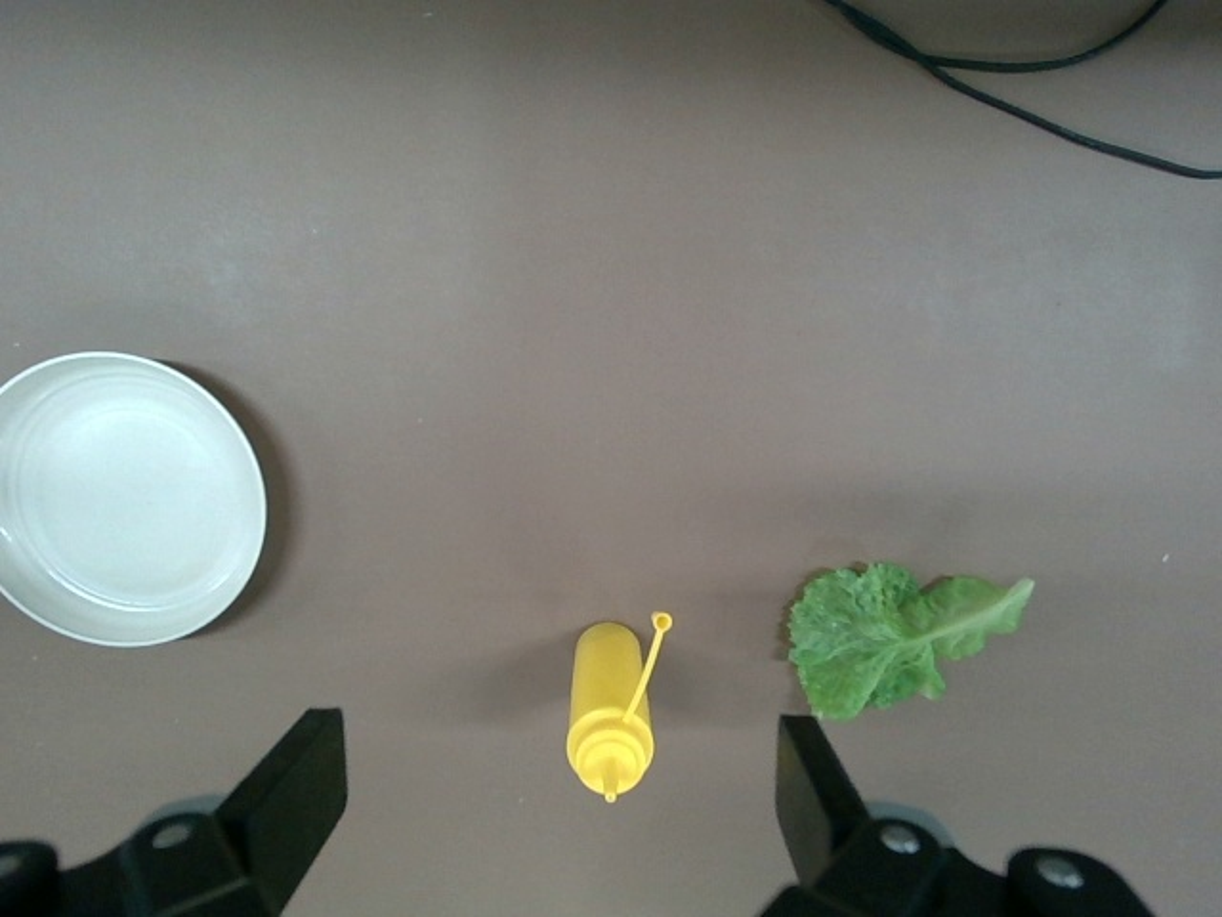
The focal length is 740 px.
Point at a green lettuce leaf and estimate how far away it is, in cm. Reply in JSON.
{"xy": [871, 635], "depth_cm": 52.6}
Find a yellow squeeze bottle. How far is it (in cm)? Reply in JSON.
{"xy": [608, 711], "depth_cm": 40.8}
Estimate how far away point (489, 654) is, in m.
0.54
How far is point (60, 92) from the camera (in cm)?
47.5
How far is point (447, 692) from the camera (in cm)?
54.1
